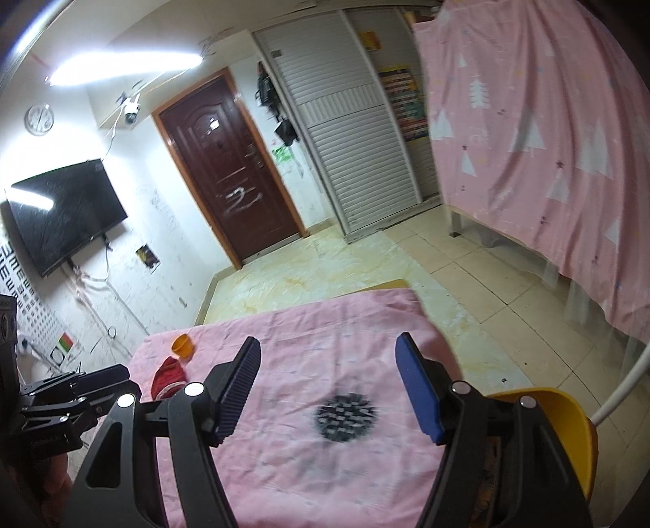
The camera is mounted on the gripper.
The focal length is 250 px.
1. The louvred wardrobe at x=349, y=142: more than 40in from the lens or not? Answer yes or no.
yes
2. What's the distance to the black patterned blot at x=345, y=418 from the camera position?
~18.8cm
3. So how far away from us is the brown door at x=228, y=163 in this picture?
~216.6cm
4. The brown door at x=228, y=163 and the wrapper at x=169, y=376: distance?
~239.3cm
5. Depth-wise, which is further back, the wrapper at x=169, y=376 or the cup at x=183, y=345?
the cup
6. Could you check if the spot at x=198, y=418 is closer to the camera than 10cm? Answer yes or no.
yes
